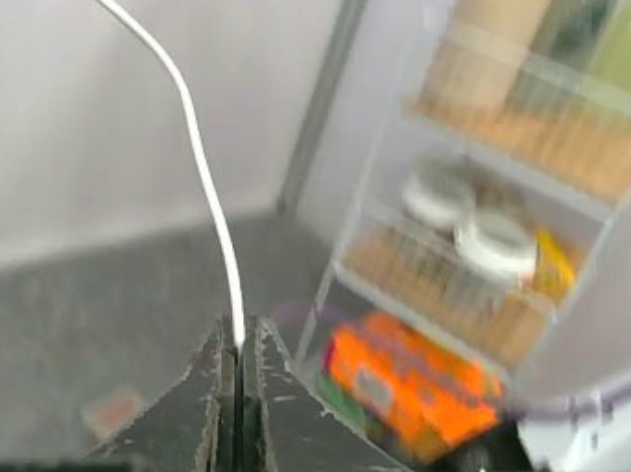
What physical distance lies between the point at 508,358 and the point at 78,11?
597 mm

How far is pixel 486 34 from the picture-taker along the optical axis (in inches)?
22.69

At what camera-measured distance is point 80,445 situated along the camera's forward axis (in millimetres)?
713

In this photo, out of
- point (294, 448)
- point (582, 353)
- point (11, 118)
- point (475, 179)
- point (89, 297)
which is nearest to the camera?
point (294, 448)

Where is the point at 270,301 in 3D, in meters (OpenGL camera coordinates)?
(-0.065, -0.092, -1.019)

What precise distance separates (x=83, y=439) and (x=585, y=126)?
569 millimetres

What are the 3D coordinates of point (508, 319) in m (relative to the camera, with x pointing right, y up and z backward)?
(0.172, -0.076, -0.668)

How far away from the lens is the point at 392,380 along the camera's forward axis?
76.6 cm

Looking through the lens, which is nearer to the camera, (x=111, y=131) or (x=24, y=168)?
(x=24, y=168)

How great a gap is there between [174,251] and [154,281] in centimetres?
8.4

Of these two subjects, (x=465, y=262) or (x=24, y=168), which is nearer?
(x=465, y=262)

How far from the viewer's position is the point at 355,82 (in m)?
1.15

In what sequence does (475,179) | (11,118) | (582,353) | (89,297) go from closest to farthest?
1. (475,179)
2. (11,118)
3. (89,297)
4. (582,353)

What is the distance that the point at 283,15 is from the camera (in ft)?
3.43

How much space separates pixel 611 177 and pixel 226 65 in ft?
1.98

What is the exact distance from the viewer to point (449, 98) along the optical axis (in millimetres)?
605

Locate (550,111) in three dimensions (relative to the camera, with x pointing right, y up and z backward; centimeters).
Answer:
(20.9, 11.1, -66.7)

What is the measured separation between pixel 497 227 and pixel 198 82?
0.52m

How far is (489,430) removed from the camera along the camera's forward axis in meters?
0.54

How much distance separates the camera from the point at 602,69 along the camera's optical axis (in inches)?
27.16

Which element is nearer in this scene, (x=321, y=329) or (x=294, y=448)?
(x=294, y=448)

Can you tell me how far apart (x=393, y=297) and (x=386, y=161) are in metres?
0.50

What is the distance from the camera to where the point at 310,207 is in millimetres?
1261
